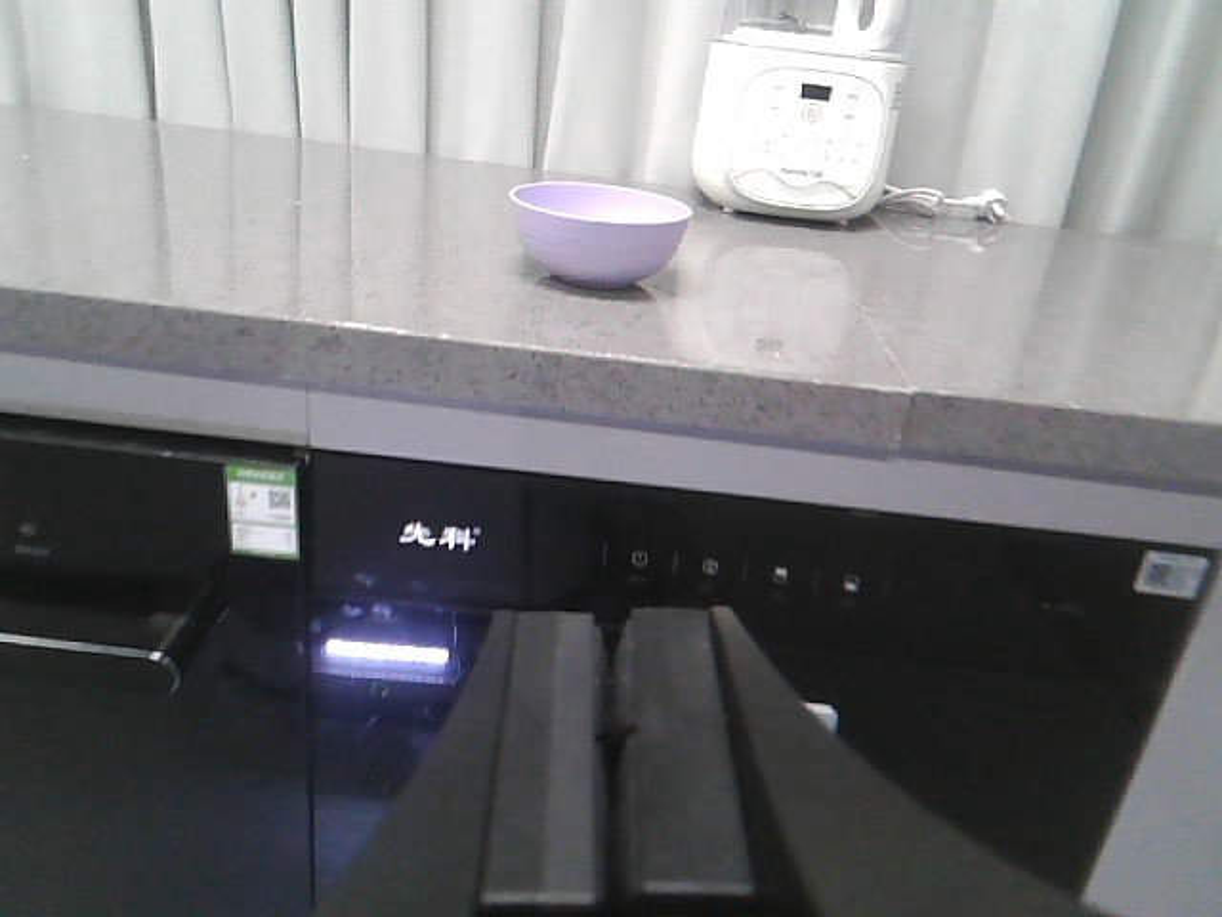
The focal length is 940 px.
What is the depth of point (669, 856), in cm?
7.9
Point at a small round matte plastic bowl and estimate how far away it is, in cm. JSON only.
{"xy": [604, 237], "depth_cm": 64.3}
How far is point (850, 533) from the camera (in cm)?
62.1
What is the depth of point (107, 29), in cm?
113.5
